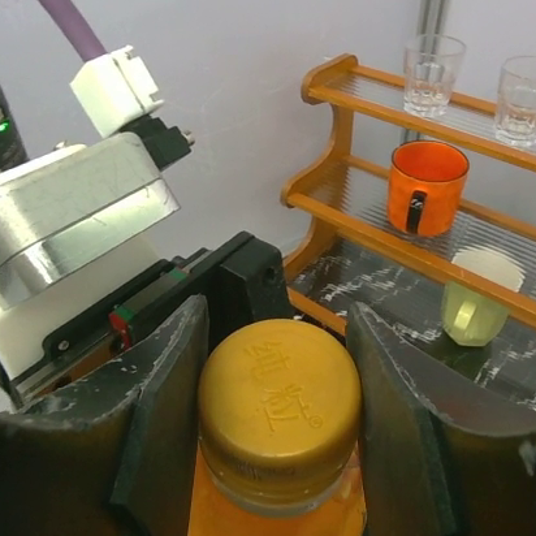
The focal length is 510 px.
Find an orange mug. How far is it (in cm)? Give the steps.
Location: (426, 186)
Endpoints: (389, 181), (461, 195)
Size in pixels = √((461 − 389)² + (195 − 181)²) = 73 px
Physical size ≈ 8.1 cm
Distance from the camera = focal length × physical size / size in pixels = 510 × 8.1 / 73 = 56.6 cm
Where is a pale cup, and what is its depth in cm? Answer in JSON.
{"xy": [475, 297], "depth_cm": 57.1}
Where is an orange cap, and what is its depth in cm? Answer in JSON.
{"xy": [280, 400], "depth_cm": 11.3}
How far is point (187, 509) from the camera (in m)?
0.117
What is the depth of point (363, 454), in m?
0.128
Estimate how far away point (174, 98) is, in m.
0.632
